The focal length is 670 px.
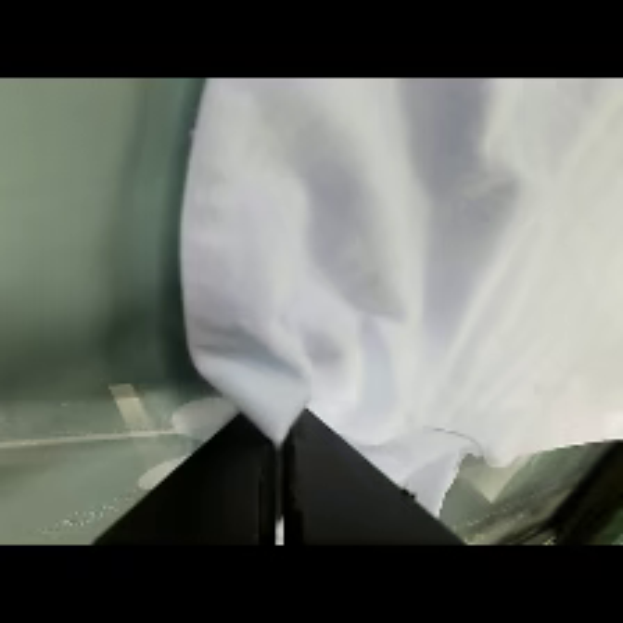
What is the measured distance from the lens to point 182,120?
11.4cm

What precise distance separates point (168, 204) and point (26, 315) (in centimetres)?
3.2

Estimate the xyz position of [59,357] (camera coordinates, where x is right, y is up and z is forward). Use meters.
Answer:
(-0.044, -0.007, 0.128)

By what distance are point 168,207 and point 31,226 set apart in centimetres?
2.4

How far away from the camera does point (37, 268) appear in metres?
0.114

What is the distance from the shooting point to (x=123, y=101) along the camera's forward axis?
0.106 meters

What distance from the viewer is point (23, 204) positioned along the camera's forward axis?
0.107 meters

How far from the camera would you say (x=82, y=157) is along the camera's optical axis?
10.8 cm

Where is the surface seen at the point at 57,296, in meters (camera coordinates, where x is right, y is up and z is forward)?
(-0.042, 0.005, 0.120)

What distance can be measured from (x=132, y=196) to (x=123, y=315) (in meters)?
0.026

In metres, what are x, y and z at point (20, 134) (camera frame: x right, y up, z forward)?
(-0.040, 0.028, 0.100)

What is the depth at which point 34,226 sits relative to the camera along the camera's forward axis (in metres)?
0.110

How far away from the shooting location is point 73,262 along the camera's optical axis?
0.386 feet

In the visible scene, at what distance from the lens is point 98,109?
0.105 metres

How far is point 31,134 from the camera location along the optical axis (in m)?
0.101
